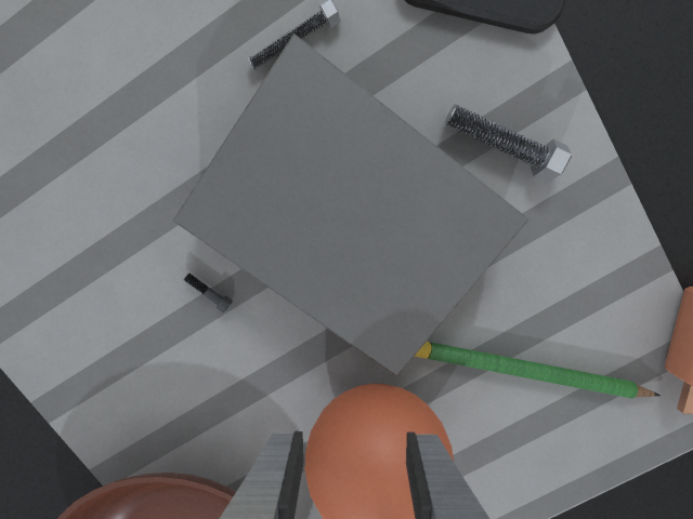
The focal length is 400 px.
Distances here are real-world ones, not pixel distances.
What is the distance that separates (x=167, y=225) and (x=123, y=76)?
0.227 ft

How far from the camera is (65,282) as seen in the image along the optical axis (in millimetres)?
204

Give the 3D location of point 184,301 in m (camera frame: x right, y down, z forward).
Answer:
(-0.082, 0.021, 0.205)

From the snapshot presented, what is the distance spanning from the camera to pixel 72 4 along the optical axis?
6.96 inches

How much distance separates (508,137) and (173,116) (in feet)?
0.494

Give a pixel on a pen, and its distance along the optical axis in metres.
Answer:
[533,370], 0.201 metres

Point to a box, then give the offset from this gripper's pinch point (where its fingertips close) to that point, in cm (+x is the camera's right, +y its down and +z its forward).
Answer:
(348, 210), offset (-0.1, -6.8, 5.6)

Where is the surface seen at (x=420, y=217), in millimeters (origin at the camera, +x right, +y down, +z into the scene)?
(30, -17, 161)

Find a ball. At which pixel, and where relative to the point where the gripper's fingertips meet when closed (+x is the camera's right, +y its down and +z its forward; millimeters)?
(367,452), offset (6, 26, 52)

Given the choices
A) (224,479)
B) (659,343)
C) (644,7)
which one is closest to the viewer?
(644,7)

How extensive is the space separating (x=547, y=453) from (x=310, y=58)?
0.752 ft

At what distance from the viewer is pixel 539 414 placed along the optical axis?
0.708ft

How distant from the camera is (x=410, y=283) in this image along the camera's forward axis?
0.167m

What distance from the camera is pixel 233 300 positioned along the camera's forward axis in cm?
20.4

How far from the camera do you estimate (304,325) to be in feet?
0.678

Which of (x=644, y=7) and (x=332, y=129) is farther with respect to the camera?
(x=644, y=7)

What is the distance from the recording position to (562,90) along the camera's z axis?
0.182 metres

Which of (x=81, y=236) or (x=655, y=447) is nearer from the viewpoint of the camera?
(x=81, y=236)

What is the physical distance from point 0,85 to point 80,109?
0.037 m

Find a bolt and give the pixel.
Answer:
[209, 293]

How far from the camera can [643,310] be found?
0.203 m
